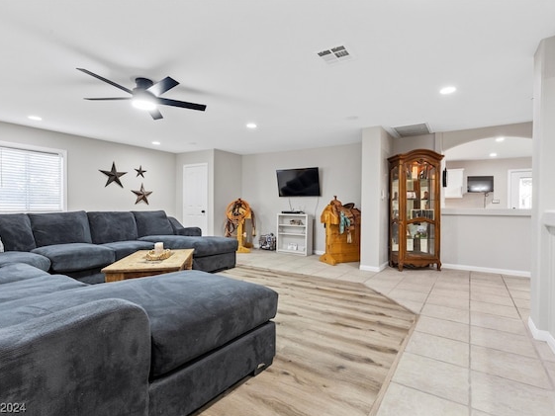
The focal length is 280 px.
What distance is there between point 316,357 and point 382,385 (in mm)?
472

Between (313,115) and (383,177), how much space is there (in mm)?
1593

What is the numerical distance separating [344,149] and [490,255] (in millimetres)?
3202

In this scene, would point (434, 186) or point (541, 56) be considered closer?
point (541, 56)

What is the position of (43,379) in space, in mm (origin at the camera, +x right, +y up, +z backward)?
(-717, -528, -887)

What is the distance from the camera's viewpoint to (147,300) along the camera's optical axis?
1.55 meters

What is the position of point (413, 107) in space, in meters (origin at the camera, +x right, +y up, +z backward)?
(1.75, 1.30, -3.58)

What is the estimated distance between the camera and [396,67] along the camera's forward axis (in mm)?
2581

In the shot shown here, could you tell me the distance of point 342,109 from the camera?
3.73 metres

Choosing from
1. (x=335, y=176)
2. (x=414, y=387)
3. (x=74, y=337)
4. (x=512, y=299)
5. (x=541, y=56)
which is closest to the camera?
(x=74, y=337)

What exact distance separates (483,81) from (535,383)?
8.79ft

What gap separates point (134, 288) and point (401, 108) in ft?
11.8

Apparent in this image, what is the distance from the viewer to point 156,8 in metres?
1.89

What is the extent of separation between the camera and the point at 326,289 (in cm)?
355

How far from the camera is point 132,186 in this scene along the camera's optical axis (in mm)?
6241

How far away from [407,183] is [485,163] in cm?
457

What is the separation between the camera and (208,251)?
442 cm

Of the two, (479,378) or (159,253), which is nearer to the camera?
(479,378)

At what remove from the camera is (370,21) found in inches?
76.8

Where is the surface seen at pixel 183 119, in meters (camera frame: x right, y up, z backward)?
(-1.41, 1.34, -4.32)

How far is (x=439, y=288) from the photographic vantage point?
353 cm

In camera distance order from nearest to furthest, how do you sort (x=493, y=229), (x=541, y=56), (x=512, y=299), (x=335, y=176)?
(x=541, y=56), (x=512, y=299), (x=493, y=229), (x=335, y=176)

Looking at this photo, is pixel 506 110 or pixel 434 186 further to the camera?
pixel 434 186
